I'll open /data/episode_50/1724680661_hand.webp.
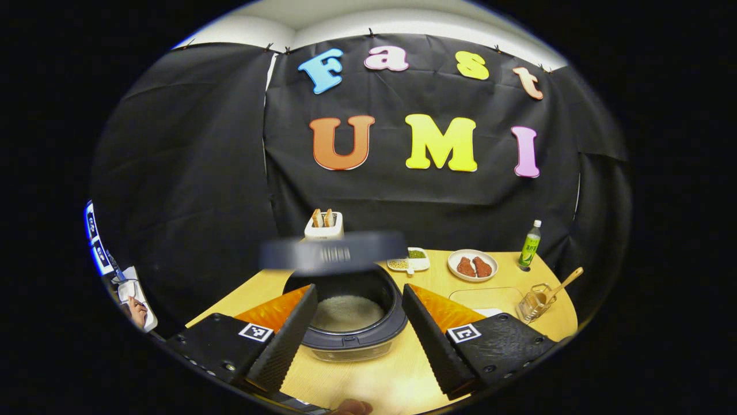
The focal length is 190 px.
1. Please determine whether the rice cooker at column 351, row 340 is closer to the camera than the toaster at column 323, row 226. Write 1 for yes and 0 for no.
1
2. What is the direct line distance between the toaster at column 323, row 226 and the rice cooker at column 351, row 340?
~467 mm
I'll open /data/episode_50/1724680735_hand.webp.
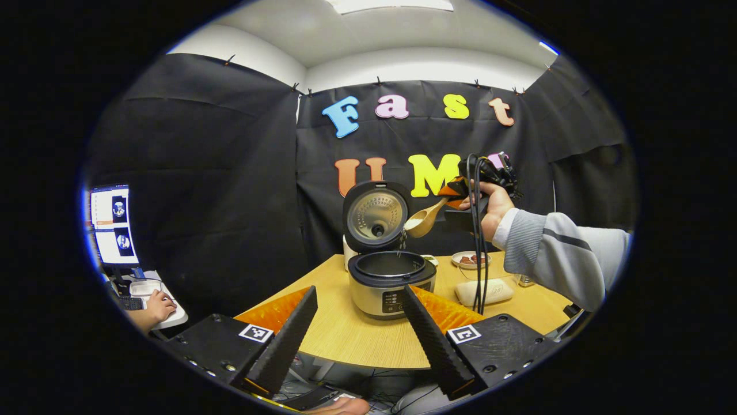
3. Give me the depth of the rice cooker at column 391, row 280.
~385 mm
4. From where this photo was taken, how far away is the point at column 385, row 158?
~1062 mm
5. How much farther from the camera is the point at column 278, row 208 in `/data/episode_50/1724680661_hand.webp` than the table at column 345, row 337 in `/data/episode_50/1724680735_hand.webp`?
611 mm
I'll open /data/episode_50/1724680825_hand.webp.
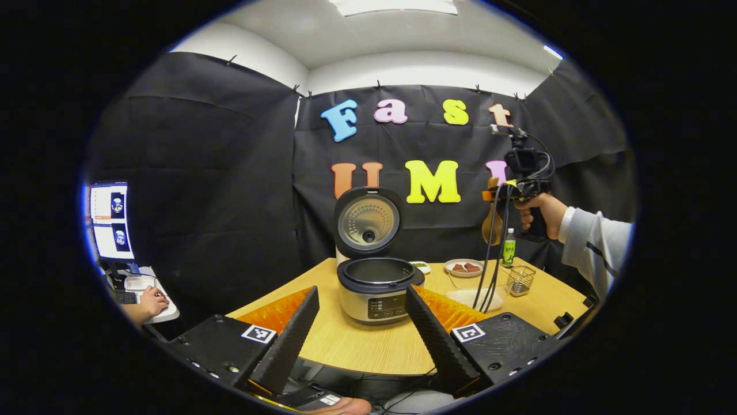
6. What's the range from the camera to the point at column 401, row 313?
~377 mm
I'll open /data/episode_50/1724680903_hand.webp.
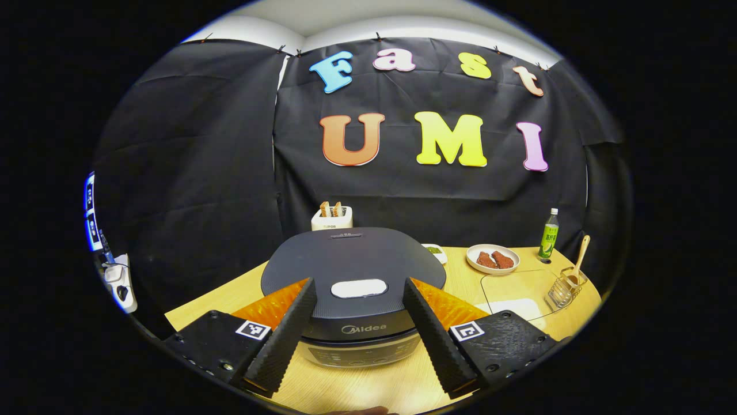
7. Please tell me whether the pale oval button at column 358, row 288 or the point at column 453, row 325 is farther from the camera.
the pale oval button at column 358, row 288
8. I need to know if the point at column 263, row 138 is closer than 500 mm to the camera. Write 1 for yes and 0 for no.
0
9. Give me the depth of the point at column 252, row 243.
~785 mm
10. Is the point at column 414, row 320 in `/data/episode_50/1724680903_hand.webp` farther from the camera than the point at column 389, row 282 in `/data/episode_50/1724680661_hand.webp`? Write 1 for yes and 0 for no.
0
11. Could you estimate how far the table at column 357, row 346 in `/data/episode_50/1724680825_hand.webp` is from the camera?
~297 mm
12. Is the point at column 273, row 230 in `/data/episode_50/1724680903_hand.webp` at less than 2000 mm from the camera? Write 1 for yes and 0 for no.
1
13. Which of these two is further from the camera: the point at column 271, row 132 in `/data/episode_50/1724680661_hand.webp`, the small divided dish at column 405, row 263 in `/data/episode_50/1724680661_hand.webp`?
the point at column 271, row 132 in `/data/episode_50/1724680661_hand.webp`
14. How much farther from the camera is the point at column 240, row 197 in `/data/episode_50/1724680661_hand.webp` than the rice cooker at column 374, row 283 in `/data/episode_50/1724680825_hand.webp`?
360 mm
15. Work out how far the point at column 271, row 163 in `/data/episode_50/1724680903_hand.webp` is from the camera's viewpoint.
~837 mm
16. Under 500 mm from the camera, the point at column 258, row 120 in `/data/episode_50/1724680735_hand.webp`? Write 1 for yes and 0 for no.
0
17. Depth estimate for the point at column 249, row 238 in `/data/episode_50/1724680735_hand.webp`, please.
~811 mm
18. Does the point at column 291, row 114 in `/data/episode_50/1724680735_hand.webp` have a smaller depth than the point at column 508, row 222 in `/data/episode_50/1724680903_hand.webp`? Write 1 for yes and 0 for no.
0
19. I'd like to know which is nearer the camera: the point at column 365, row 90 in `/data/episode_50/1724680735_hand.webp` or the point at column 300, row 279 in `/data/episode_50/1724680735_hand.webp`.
the point at column 300, row 279 in `/data/episode_50/1724680735_hand.webp`
